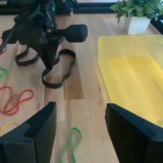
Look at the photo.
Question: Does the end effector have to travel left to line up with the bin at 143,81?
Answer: No.

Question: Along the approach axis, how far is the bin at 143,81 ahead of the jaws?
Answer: About 241 mm.

